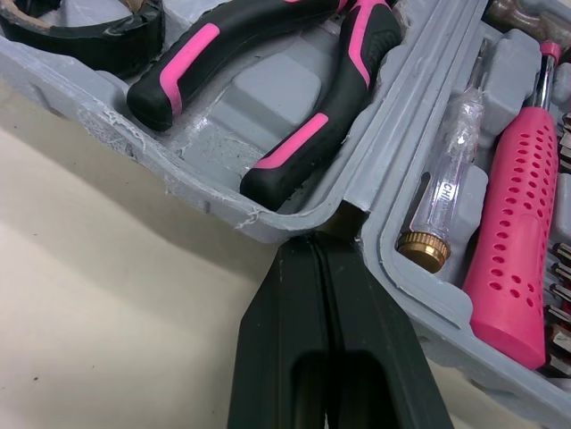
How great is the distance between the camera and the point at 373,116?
10.0 cm

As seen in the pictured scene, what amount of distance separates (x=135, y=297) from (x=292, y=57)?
0.09m

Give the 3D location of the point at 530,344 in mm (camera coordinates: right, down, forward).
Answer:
(56, 29, 80)

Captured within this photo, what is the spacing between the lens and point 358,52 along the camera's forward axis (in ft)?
0.36

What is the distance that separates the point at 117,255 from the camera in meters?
0.09

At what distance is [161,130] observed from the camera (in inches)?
3.46

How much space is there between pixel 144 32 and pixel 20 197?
53mm

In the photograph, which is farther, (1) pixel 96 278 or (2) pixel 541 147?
(2) pixel 541 147

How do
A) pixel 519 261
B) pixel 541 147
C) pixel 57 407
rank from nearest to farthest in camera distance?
pixel 57 407 < pixel 519 261 < pixel 541 147

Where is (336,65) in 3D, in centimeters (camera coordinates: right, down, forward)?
(1.6, -4.9, 11.2)

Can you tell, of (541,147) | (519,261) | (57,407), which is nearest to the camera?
(57,407)

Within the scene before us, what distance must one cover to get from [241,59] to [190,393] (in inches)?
3.67

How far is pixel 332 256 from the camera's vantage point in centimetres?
7.7

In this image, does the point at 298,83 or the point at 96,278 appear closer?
the point at 96,278

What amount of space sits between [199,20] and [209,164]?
0.137 ft

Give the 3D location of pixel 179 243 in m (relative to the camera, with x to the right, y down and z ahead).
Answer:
(-0.027, 0.007, 0.089)

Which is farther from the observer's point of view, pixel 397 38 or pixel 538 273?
pixel 397 38

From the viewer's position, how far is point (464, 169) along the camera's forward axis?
106 millimetres

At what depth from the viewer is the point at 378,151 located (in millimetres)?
93

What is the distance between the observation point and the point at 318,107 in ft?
0.33

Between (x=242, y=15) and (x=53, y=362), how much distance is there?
3.99 inches

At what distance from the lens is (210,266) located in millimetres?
89

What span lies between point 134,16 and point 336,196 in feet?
0.24
